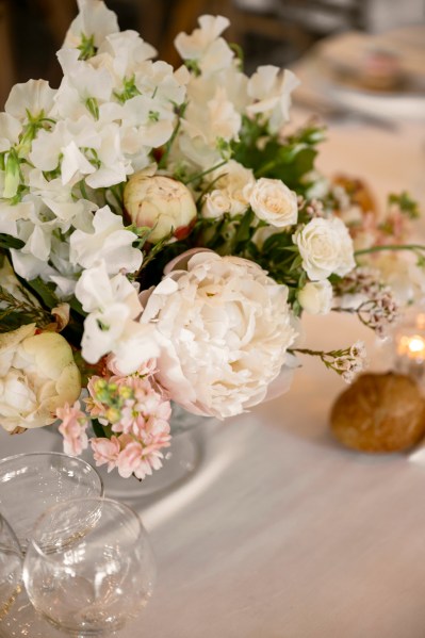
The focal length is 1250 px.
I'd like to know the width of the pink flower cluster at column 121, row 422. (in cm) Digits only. 7.0
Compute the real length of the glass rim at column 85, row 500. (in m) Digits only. 0.069
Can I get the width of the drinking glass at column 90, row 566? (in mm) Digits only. 87
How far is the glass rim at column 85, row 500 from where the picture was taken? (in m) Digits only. 0.800
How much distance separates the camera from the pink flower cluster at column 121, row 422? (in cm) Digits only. 74.7
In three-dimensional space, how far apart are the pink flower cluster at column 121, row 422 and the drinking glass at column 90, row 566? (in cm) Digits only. 10.8
